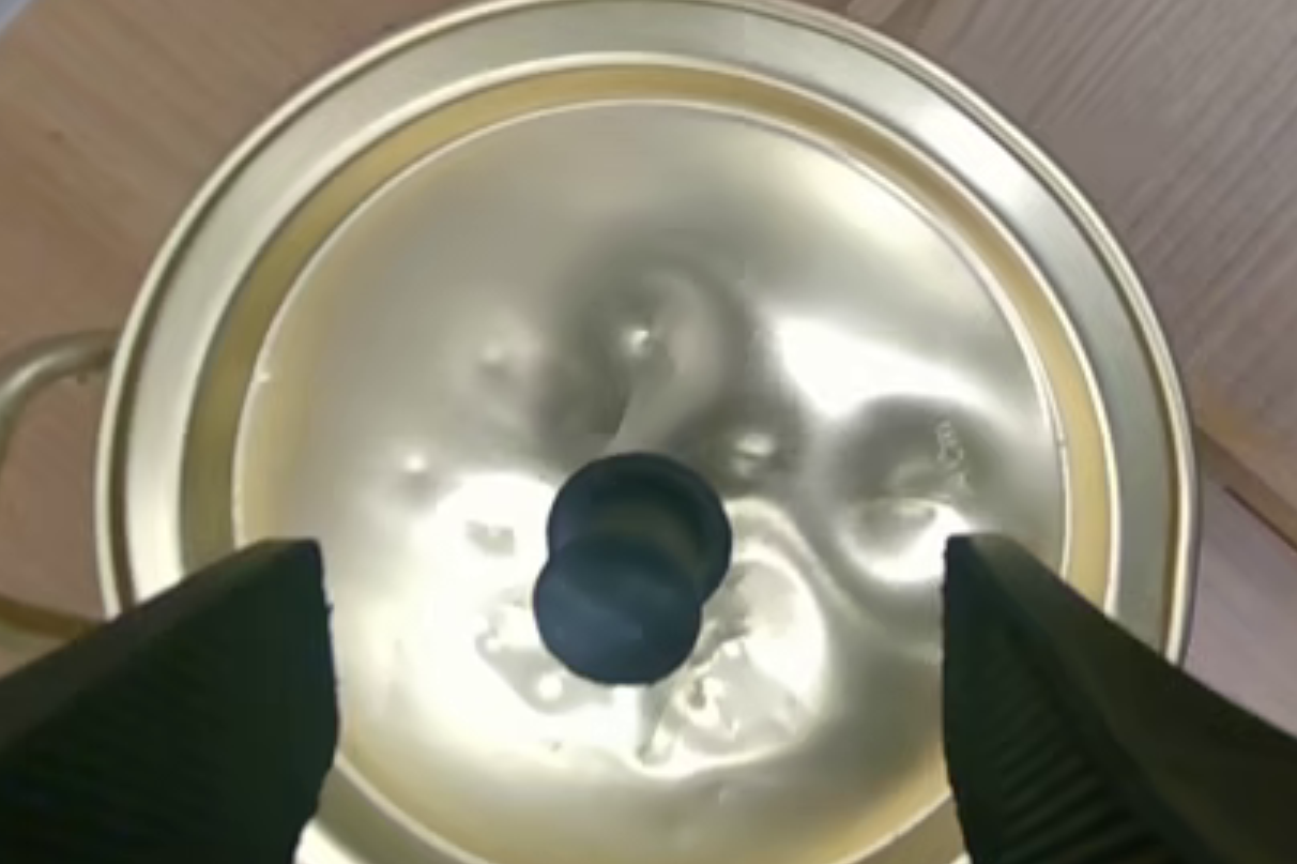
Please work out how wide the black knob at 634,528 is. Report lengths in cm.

2.3 centimetres.

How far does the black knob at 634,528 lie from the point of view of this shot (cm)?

17.1 centimetres.

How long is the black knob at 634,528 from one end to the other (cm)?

3.3 centimetres.

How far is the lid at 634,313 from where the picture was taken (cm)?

19.3 centimetres.

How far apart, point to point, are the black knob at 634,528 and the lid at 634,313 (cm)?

3.7 centimetres.

